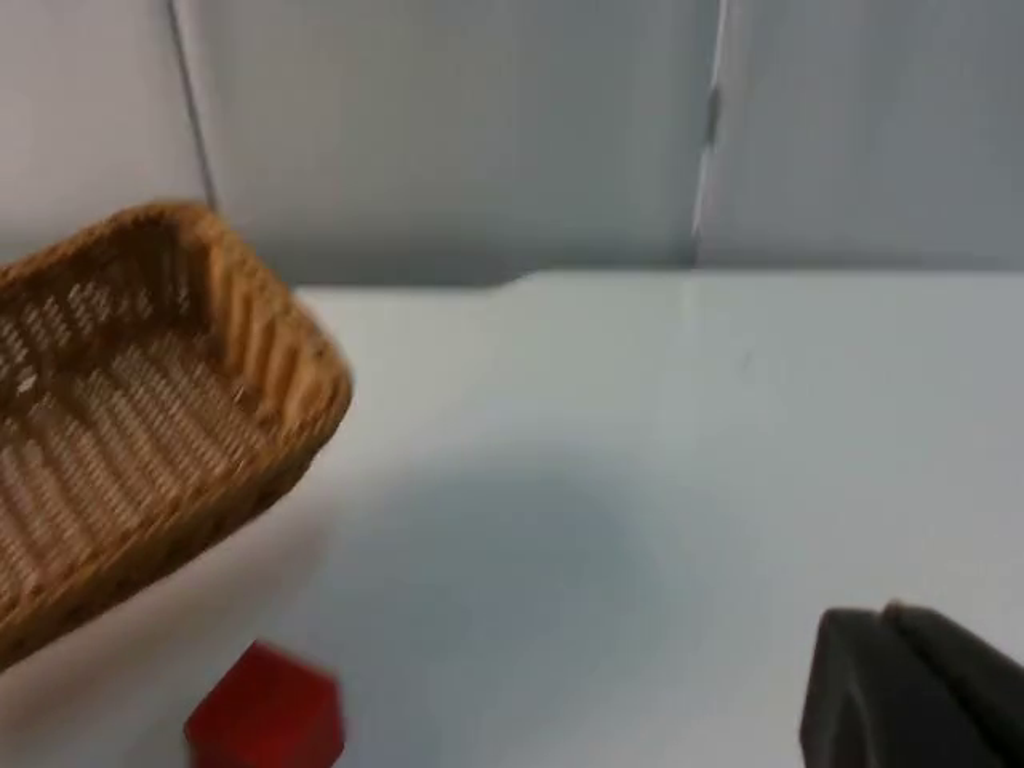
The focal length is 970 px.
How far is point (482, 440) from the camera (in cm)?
66.6
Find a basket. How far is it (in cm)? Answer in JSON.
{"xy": [144, 402], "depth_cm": 54.6}
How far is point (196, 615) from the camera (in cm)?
55.2
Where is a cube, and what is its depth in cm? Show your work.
Pixel: (266, 712)
Opposite edges: (199, 704), (341, 704)
Size in the image = 341 - 199 = 142 px
Real size ≈ 6.4 cm
Depth = focal length × real size / size in the image = 970 × 6.4 / 142 = 43.7 cm
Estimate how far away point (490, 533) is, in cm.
59.8
